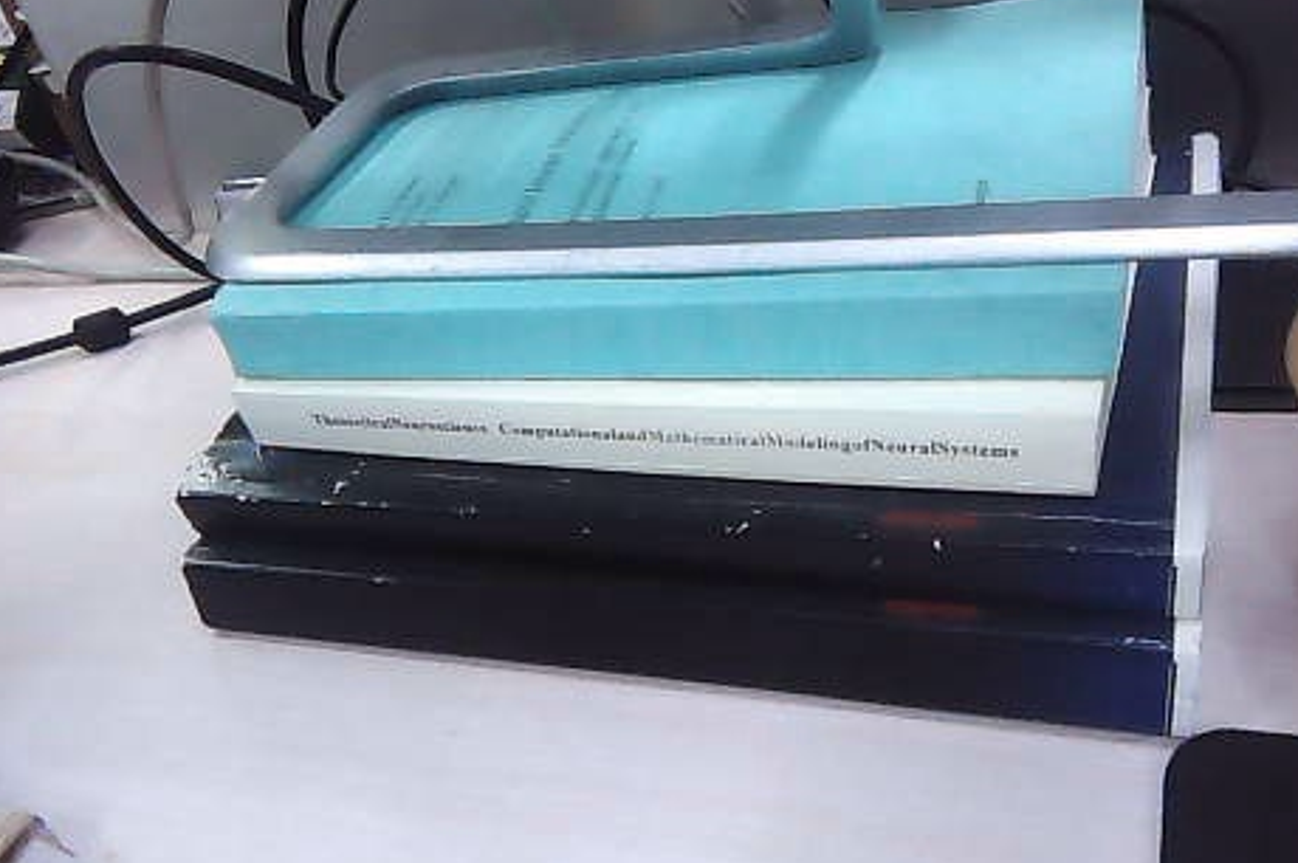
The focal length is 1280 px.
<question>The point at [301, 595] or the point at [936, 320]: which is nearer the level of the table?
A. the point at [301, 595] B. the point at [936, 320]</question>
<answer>A.</answer>
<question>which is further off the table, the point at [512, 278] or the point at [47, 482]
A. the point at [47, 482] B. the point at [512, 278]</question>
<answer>B.</answer>
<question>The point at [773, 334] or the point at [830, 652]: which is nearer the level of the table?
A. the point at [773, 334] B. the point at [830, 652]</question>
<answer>B.</answer>
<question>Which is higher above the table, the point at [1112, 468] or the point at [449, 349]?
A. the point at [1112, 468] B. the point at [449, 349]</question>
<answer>B.</answer>
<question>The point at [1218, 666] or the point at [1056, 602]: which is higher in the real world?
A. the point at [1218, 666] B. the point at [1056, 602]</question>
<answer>B.</answer>
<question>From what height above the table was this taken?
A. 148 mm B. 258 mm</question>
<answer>B.</answer>
